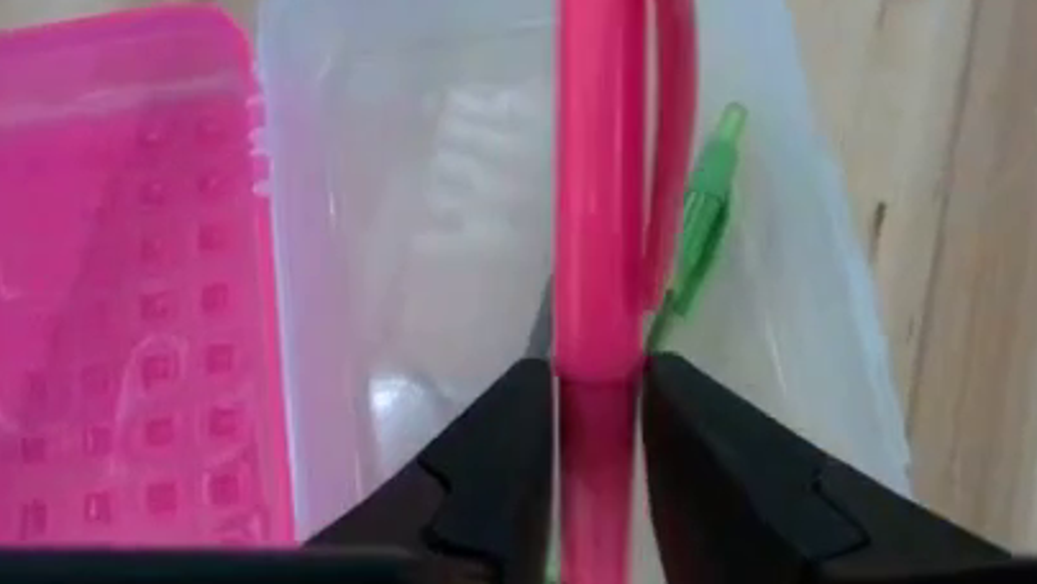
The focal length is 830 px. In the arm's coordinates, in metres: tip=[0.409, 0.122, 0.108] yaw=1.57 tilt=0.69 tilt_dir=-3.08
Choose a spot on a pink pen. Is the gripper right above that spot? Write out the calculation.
Pink pen: at (597, 144)
Spot straight below the gripper: (602, 396)
Gap right in the picture ~ -0.001 m
Gap up in the picture ~ 0.025 m
Picture right, in the arm's axes = (cos(yaw), sin(yaw)) = (cos(1.57), sin(1.57)) = (0.001, 1.000)
Picture up, in the arm's axes = (-sin(yaw), cos(yaw)) = (-1.000, 0.001)
Move = gap right * picture right + gap up * picture up = -0.001 * (0.001, 1.000) + 0.025 * (-1.000, 0.001) = (-0.025, -0.001) m
New position = tip + move = (0.409, 0.122) + (-0.025, -0.001) = (0.384, 0.121) m
Distance to move = sqrt((-0.025)**2 + (-0.001)**2) = 0.025 m
Lined up (within 0.02 m)? 0.025 >= 0.02, so no
